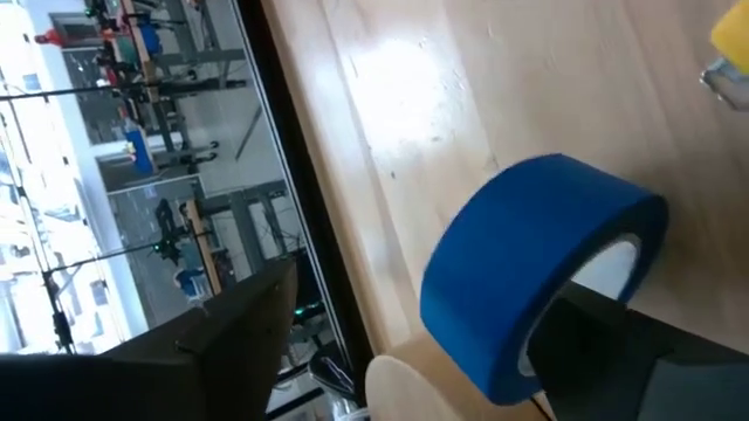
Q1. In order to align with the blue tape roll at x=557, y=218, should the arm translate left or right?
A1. I'd say right.

